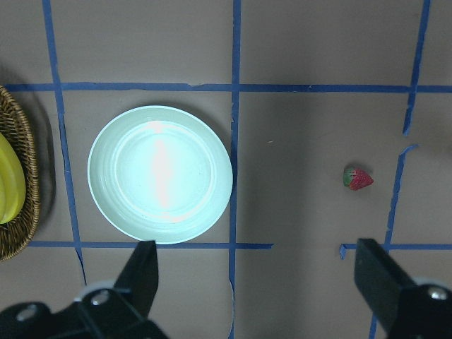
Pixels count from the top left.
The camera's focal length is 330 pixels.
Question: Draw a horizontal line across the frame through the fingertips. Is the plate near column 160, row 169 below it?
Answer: no

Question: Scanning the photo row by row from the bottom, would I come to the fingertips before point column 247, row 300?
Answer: no

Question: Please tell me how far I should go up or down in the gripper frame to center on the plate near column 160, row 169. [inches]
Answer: down by 1.1

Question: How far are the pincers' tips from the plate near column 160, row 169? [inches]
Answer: 12.9

